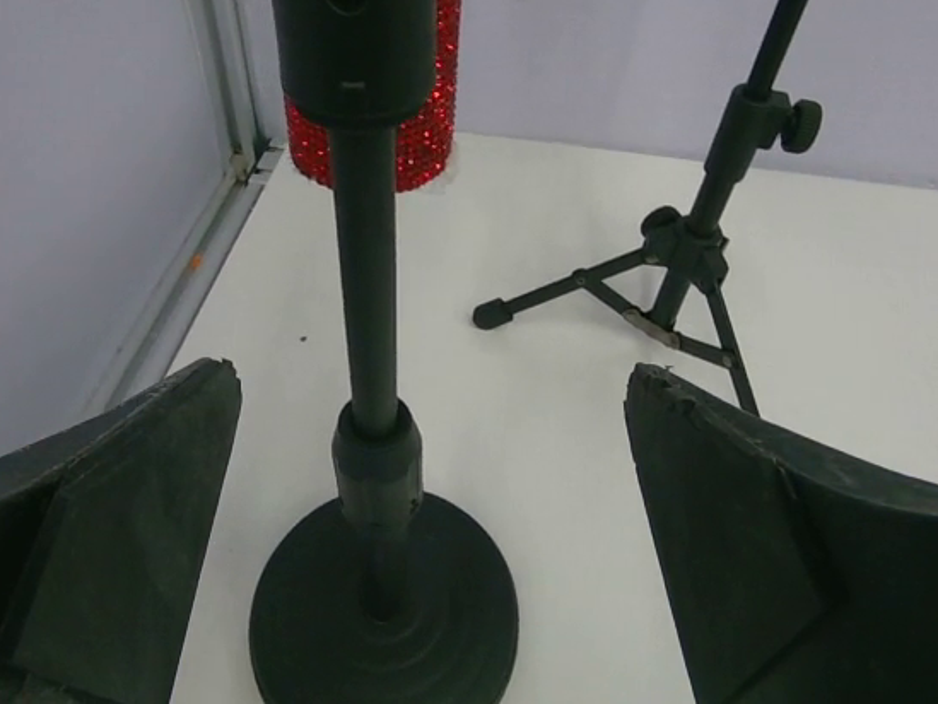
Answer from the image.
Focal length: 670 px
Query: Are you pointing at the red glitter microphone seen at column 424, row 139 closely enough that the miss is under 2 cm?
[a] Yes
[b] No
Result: b
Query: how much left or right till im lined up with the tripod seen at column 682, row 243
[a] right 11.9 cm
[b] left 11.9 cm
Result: a
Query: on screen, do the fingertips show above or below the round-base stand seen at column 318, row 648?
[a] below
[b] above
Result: b
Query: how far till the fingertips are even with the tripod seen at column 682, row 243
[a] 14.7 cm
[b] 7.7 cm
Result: a
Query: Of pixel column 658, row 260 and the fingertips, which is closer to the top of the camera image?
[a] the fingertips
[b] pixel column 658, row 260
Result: b
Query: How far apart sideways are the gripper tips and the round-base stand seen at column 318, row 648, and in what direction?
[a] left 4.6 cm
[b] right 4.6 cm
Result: a
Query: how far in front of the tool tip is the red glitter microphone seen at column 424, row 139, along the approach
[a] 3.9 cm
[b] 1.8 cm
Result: a
